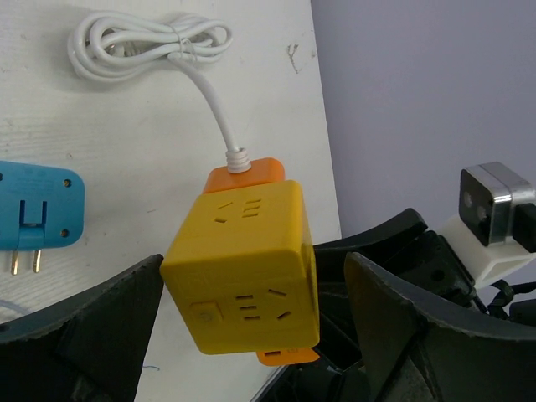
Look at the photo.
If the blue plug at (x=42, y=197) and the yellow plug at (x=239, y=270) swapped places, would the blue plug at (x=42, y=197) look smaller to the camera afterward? no
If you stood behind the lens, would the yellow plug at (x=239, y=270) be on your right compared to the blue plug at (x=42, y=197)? yes
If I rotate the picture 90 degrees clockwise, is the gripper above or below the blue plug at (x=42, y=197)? below
